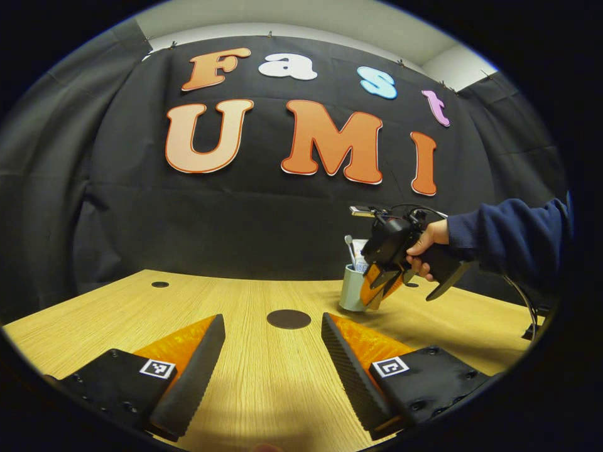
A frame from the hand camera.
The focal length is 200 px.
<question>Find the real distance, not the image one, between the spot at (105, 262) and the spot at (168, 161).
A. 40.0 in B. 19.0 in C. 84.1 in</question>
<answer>B</answer>
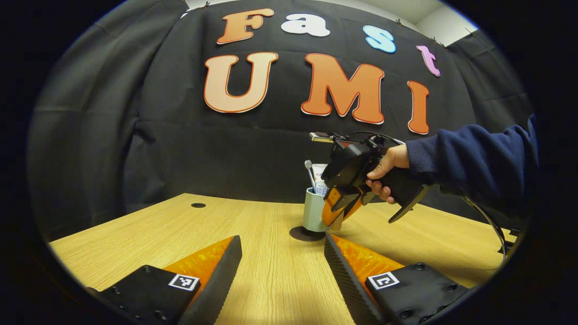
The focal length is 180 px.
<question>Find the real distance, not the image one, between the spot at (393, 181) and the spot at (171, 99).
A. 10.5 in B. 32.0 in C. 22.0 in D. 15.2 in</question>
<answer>B</answer>
